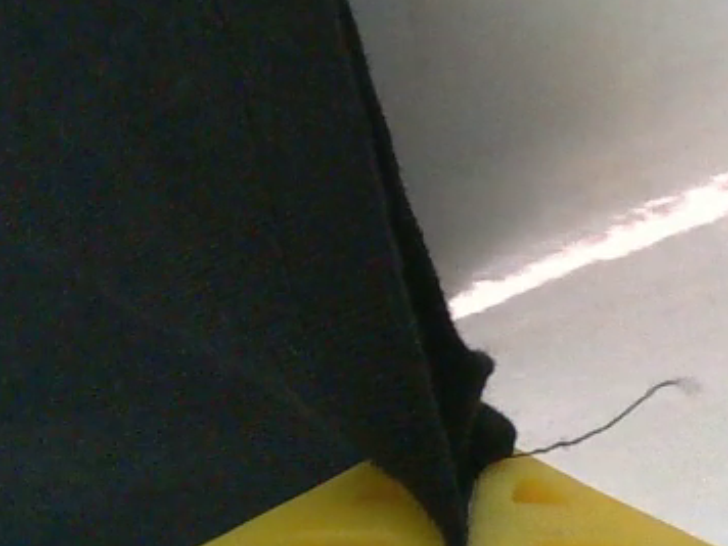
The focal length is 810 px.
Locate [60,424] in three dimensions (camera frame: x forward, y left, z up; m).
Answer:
(0.166, 0.059, -0.029)

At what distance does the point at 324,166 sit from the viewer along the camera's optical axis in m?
0.12

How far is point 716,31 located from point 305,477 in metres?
0.11

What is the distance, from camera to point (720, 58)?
0.10 meters

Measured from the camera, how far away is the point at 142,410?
0.16 meters

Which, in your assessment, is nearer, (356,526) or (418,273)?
(356,526)

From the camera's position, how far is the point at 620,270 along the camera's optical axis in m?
0.13

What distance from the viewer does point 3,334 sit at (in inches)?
6.16

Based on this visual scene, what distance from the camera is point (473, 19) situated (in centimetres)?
11.0

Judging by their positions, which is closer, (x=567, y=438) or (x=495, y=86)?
(x=495, y=86)

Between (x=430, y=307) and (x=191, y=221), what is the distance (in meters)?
0.04

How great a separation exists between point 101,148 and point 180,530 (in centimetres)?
8.6

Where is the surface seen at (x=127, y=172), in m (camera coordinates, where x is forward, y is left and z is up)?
(0.134, 0.038, 0.016)

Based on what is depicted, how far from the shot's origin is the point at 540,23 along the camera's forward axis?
108 mm

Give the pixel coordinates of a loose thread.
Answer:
(614, 422)

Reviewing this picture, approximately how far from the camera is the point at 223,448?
0.16 m

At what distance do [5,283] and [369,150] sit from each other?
0.07 meters

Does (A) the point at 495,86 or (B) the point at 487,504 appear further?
(A) the point at 495,86
